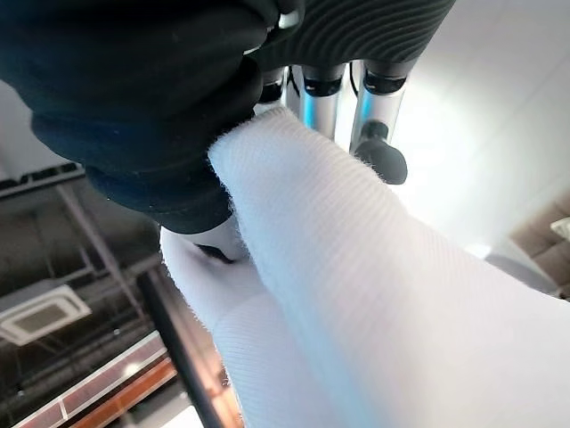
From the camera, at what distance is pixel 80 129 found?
6.1cm

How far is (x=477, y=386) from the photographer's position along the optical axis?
7.7 centimetres

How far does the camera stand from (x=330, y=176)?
82 millimetres

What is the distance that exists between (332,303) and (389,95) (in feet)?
0.34

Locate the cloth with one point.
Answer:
(356,267)

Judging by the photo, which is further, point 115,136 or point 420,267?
point 420,267

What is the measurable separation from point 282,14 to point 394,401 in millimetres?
95

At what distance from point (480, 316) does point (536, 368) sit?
2.1cm

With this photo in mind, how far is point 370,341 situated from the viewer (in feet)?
0.24

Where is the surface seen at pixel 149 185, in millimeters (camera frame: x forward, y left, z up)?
(75, 33, 11)

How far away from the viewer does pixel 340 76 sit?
13.0cm

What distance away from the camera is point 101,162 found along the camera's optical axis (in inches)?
2.61

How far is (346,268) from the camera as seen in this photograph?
0.08m

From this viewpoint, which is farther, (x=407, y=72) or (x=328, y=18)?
(x=407, y=72)

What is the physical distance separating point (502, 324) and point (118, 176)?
0.12 metres

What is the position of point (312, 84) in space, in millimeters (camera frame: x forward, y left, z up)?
(132, -19, 67)

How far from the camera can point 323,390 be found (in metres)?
0.09
